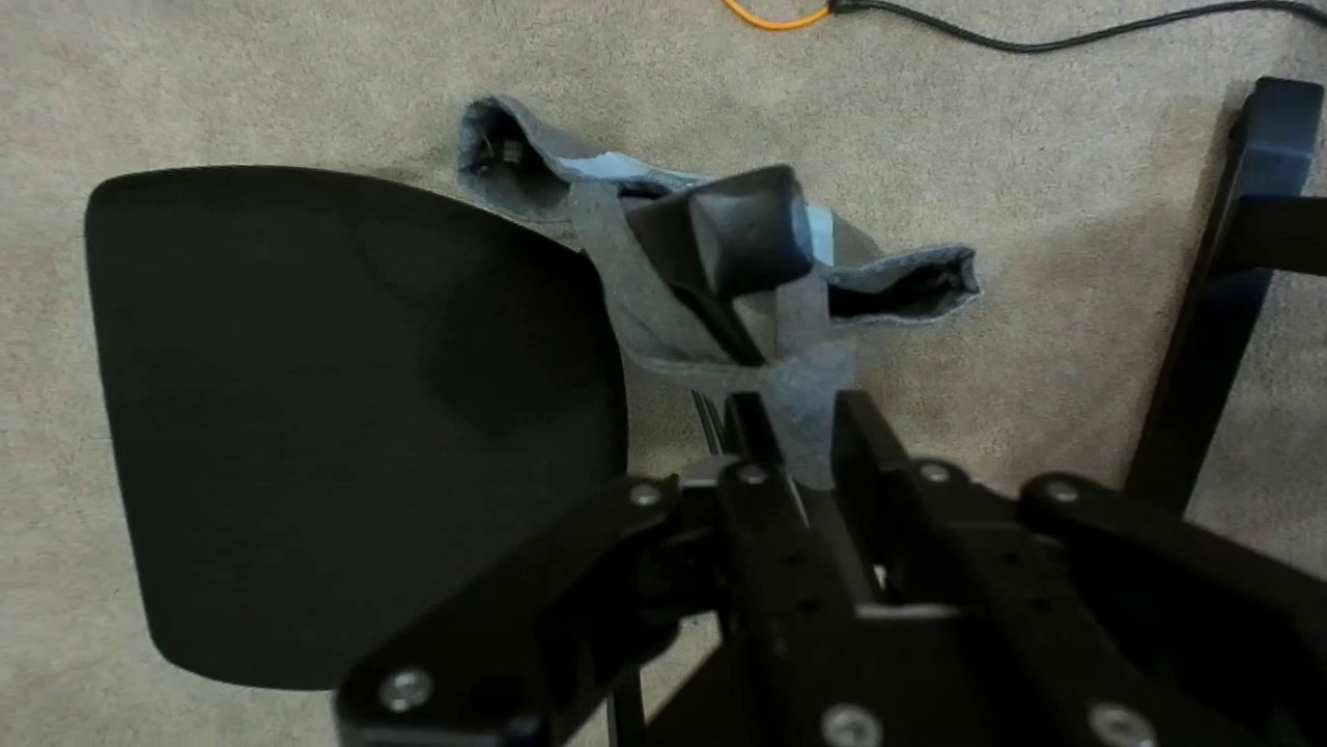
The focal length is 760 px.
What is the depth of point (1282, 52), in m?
0.940
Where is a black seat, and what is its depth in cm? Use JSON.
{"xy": [366, 403], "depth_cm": 61.6}
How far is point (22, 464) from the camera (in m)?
1.166
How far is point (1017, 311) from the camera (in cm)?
103.6
